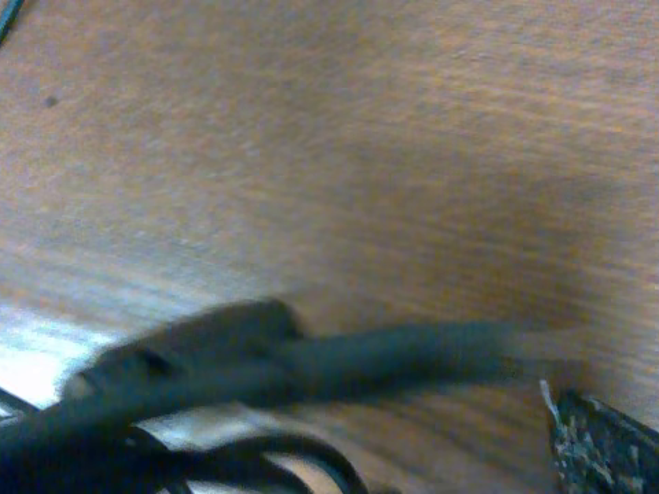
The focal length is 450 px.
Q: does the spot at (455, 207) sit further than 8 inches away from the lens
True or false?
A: False.
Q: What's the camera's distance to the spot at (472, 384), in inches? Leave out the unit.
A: 4.1
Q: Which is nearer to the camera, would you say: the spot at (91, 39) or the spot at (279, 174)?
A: spot at (279, 174)
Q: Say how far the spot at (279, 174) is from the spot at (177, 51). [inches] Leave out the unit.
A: 2.3
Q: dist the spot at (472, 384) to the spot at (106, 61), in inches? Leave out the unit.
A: 6.2
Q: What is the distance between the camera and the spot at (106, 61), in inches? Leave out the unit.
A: 6.2
